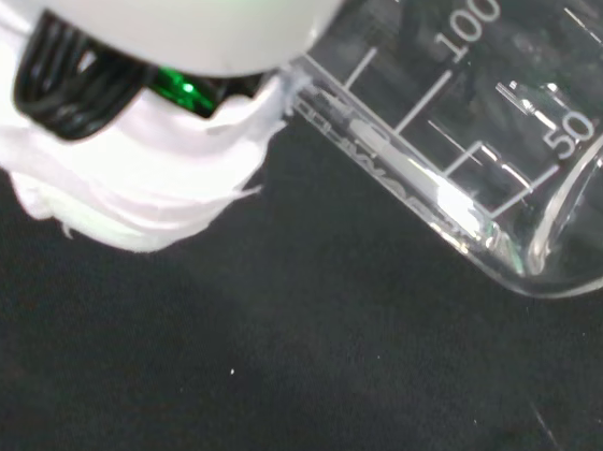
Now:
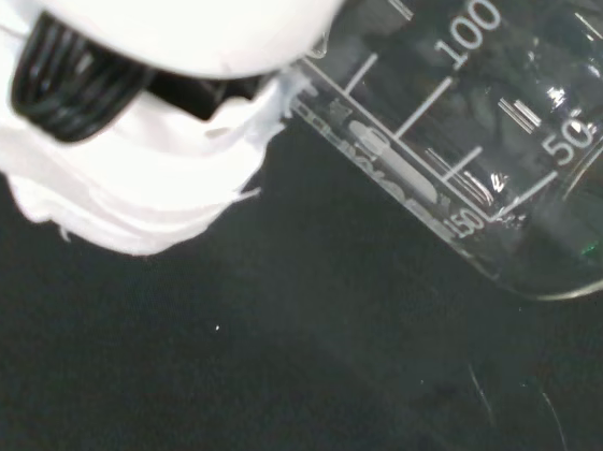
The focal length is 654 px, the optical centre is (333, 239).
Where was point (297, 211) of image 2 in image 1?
[313, 242]
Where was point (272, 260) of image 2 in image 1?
[289, 295]
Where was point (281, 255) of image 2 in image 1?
[299, 289]
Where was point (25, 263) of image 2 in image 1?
[24, 315]
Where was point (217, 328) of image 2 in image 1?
[232, 371]
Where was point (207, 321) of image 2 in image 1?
[220, 365]
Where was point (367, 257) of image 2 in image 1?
[395, 286]
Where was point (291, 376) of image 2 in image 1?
[320, 422]
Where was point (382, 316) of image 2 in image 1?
[419, 349]
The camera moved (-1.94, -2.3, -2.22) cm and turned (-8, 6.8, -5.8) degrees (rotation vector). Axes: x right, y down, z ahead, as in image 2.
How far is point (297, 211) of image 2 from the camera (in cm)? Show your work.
Match in image 1: (313, 242)
Lens distortion: small
Without the rotation = (313, 242) rotated by (8, -6.8, 5.8) degrees = (239, 144)
Shift in y = 144 - 211 = -67 px
Pixels from centre = 144 - 239 = -95 px
Depth = (focal length * move down - pixels from centre * move ahead) / shift = (654 * (-2.3) - (-95) * (-2.22)) / (-67) = (-1504.2 - 210.9) / (-67) = -1715.1 / (-67) = 25.6 cm
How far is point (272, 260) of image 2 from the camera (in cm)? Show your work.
Match in image 1: (289, 295)
Lens distortion: small
Without the rotation = (289, 295) rotated by (8, -6.8, 5.8) degrees = (209, 195)
Shift in y = 195 - 260 = -65 px
Pixels from centre = 195 - 239 = -44 px
Depth = (focal length * move down - pixels from centre * move ahead) / shift = (654 * (-2.3) - (-44) * (-2.22)) / (-65) = (-1504.2 - 97.68) / (-65) = -1601.88 / (-65) = 24.6 cm
